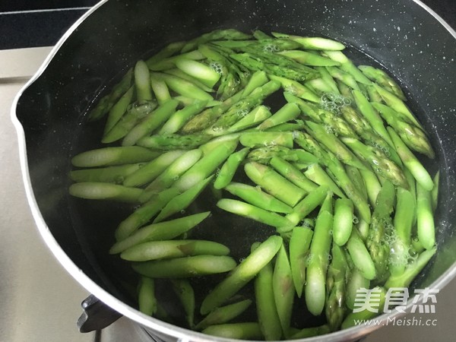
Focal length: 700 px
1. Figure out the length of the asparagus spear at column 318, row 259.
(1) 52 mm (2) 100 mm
1
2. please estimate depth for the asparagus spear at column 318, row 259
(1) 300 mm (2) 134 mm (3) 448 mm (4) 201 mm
1
